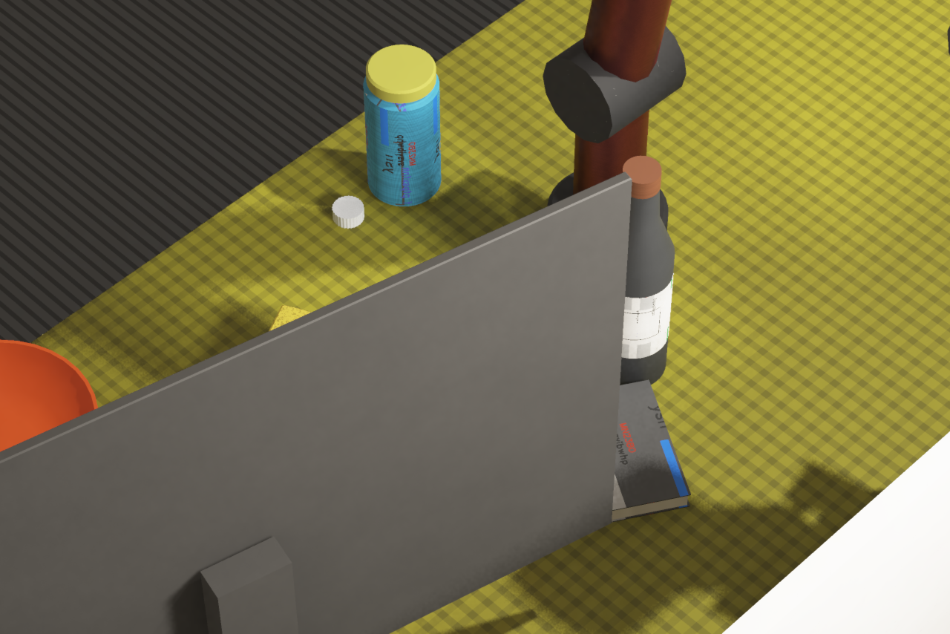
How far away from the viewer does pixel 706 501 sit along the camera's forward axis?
2.177m

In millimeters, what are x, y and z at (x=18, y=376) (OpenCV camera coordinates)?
(-375, 48, 2242)

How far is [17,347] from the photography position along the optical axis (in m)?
2.239

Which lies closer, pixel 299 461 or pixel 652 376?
pixel 299 461

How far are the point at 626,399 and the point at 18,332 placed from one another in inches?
57.97

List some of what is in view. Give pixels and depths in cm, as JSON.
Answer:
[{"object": "jar", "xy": [402, 125], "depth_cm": 230.3}]

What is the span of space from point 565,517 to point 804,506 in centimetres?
26.2

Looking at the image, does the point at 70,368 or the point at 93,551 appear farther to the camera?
the point at 70,368

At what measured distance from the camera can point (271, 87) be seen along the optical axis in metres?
3.803

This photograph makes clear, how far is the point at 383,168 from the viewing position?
2349 millimetres

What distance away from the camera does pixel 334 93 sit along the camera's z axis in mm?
3795

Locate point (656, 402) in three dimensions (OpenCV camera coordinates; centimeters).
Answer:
(14.8, 7.0, 222.2)

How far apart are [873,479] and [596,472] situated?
31.4 cm

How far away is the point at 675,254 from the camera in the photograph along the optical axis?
2.349 m

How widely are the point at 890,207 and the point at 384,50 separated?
46.5 cm

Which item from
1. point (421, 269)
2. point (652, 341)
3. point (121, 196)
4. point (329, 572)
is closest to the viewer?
point (421, 269)

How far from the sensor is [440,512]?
1.905m

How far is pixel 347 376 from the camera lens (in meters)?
1.737
